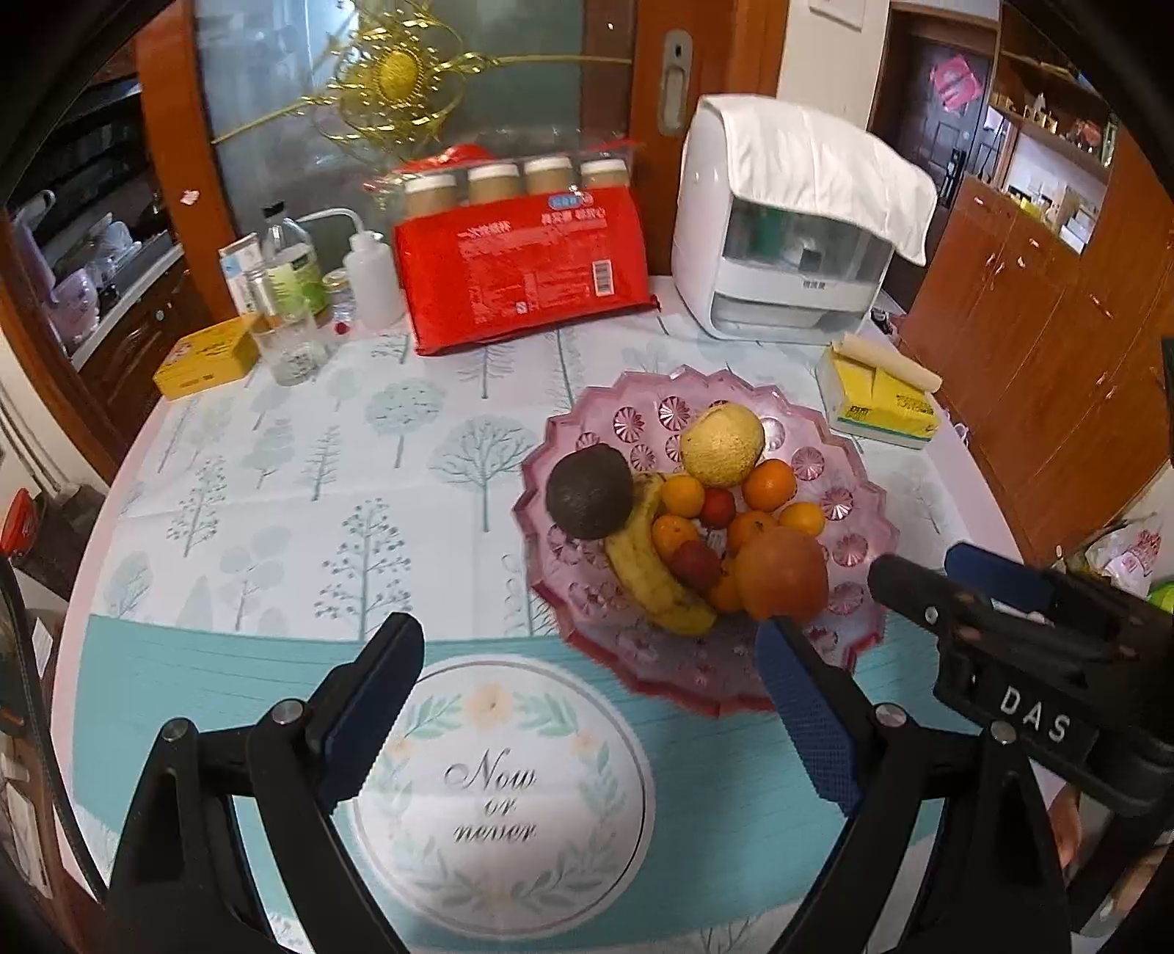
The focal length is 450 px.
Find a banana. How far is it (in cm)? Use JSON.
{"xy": [674, 607], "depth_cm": 27.4}
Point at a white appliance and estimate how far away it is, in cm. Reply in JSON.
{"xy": [797, 207], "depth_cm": 33.4}
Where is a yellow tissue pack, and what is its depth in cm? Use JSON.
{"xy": [866, 402], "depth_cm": 39.6}
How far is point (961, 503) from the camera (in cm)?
38.3
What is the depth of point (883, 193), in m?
0.323
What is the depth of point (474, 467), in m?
0.389
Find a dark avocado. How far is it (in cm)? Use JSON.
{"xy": [588, 488], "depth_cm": 26.9}
